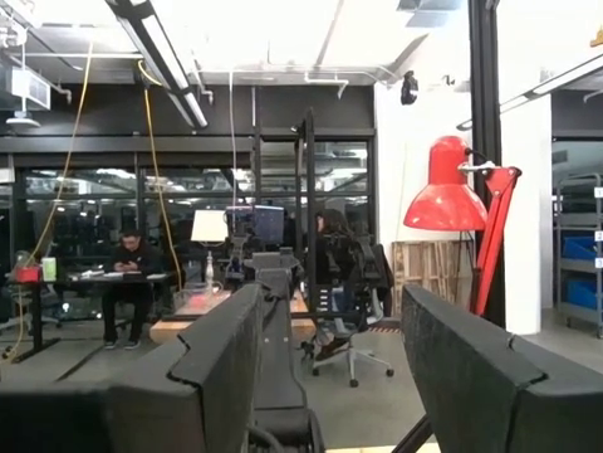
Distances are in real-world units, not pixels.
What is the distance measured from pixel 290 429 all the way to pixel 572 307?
17.242ft

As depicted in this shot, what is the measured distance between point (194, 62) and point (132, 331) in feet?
9.673

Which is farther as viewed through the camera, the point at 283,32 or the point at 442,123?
the point at 442,123

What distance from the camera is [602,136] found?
16.509 ft

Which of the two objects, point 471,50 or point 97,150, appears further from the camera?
point 97,150

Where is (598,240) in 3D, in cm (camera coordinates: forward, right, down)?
(440.8, 322.2, 15.7)

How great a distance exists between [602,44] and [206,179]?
399.7 cm

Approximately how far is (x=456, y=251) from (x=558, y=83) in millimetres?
2601

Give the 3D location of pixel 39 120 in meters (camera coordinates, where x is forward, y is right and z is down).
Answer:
(4.933, -3.226, -1.307)

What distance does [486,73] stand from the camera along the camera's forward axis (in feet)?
2.119

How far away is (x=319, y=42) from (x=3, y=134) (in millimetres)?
3973

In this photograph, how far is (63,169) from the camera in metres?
4.911

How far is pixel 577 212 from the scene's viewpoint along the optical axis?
15.767ft

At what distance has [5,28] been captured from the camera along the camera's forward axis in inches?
138.87

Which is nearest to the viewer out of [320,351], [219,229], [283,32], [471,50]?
[471,50]

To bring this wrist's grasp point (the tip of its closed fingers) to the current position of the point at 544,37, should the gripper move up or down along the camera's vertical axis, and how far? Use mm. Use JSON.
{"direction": "up", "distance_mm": 1560}

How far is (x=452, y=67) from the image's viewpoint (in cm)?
470.3

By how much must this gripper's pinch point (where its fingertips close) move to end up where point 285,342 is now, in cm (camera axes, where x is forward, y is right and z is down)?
(42.0, -3.0, 13.1)

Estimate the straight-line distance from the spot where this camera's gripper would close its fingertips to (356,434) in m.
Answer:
2.680

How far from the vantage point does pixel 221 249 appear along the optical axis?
286.3cm

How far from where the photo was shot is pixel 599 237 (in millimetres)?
4441

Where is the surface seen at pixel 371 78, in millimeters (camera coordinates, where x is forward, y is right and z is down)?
(4998, 850, -1807)

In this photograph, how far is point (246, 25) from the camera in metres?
3.742

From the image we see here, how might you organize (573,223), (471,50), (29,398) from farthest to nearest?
1. (573,223)
2. (471,50)
3. (29,398)

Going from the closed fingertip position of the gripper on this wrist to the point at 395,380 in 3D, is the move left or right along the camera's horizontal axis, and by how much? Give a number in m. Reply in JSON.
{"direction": "right", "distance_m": 0.739}

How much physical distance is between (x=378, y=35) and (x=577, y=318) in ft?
12.453

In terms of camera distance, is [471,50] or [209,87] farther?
[209,87]
